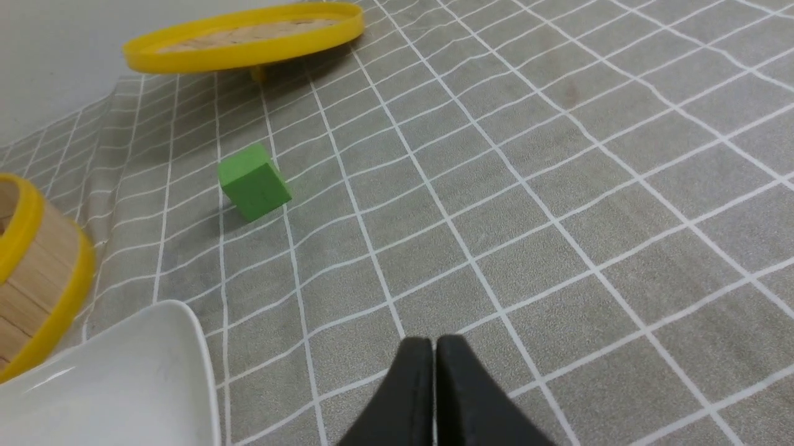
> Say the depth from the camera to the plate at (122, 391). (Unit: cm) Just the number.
31.0
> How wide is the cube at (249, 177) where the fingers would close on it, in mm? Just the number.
38
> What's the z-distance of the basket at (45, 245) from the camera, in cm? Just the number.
39.3
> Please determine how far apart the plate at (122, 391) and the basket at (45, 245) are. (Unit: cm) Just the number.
14.8
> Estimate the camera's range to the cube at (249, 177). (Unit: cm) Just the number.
38.4
